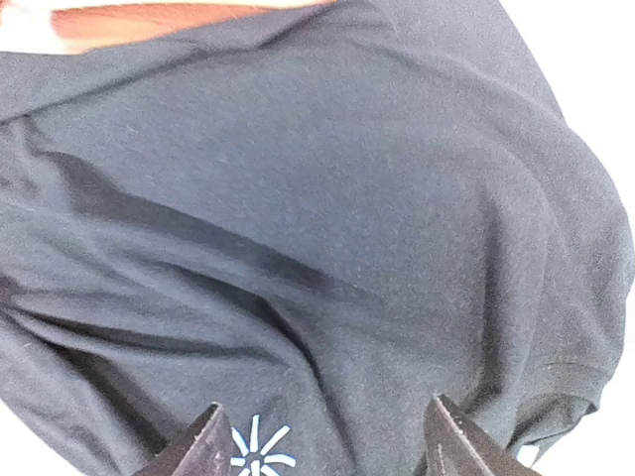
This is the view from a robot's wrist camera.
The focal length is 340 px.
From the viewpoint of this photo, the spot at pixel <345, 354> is 6.8 inches away.
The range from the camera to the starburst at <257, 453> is 6.2 inches.
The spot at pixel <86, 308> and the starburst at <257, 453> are 5.3 inches apart.
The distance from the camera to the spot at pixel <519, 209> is 7.0 inches.
